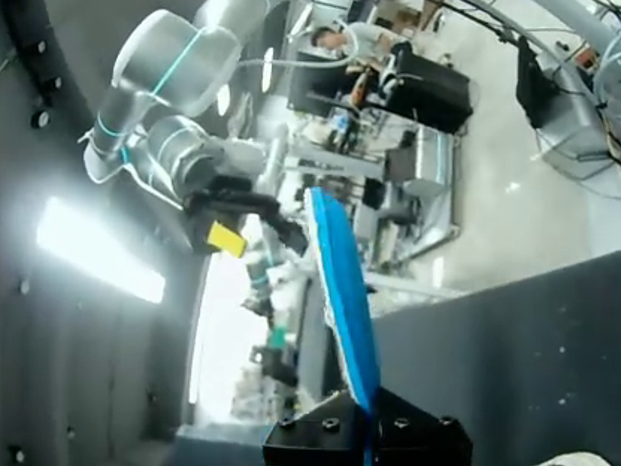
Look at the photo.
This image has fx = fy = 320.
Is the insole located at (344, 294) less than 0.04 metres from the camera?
no

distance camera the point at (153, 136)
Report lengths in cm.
48.2 centimetres, roughly.

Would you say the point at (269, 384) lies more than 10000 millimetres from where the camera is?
no

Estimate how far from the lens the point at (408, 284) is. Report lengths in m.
The camera is 1.435 metres from the point at (408, 284).

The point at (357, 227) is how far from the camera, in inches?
It's roughly 129.2 inches from the lens.

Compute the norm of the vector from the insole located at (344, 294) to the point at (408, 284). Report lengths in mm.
Looks like 1434 millimetres.

